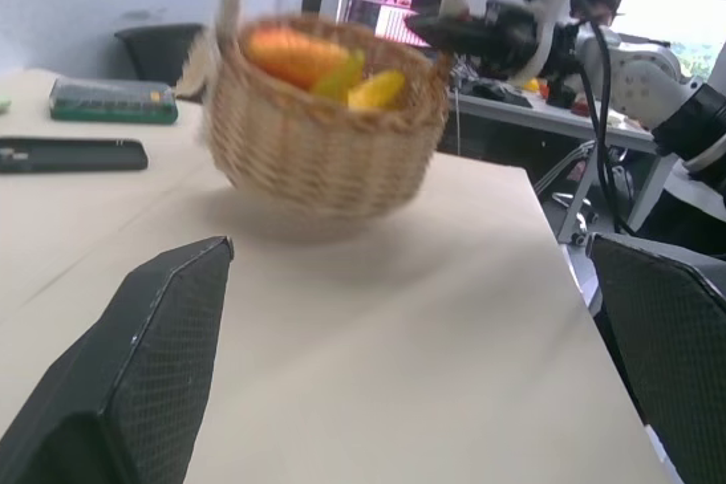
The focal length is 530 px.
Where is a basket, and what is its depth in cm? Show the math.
Pixel: (288, 145)
Endpoints: (217, 23), (446, 114)
Size in pixels = sqrt((446 - 217)^2 + (114 - 23)^2) = 246 px
True size ≈ 18.8 cm
Depth = focal length * true size / size in pixels = 530 * 18.8 / 246 = 40.5 cm
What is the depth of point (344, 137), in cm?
36.6
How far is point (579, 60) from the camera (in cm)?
43.7
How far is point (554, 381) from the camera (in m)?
0.344
